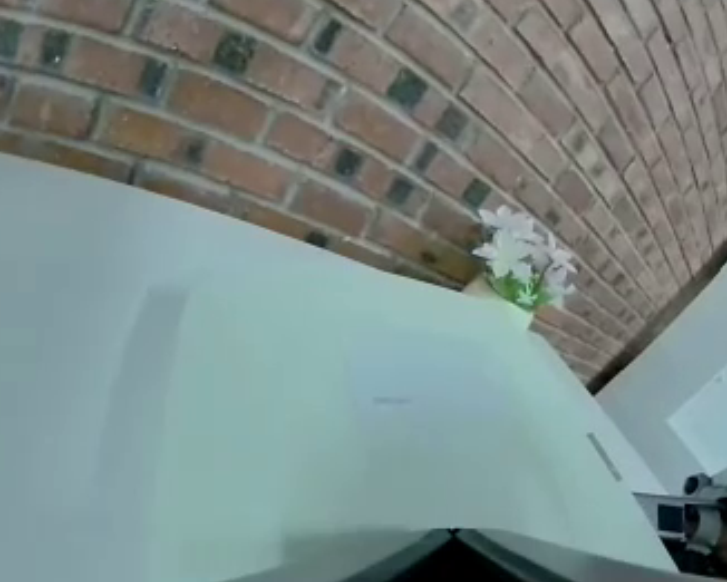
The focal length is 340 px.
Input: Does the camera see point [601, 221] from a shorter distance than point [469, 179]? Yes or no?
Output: no
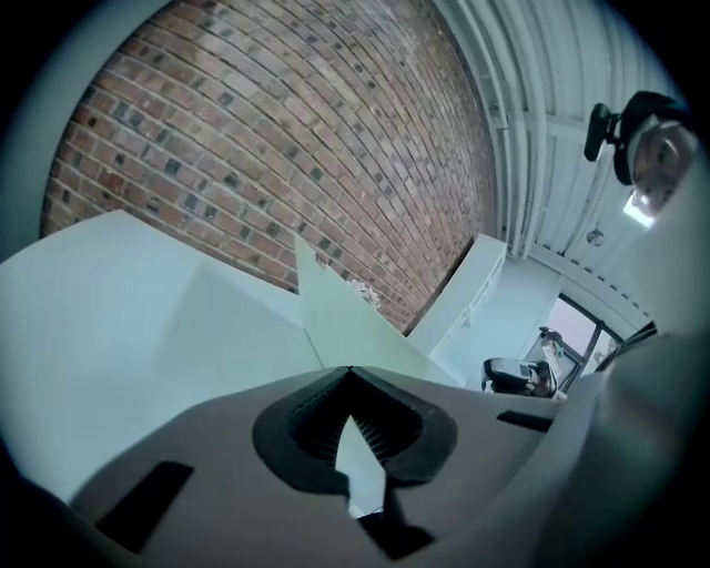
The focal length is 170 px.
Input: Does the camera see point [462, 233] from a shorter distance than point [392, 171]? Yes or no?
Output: no
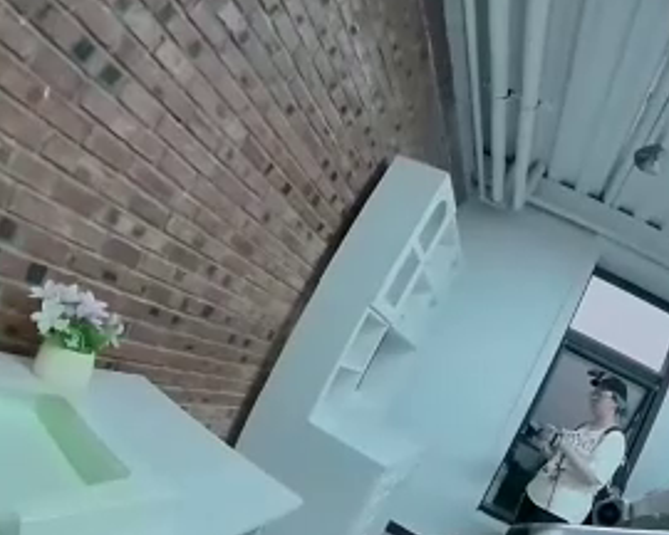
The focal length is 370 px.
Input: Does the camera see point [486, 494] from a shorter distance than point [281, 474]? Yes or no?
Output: no
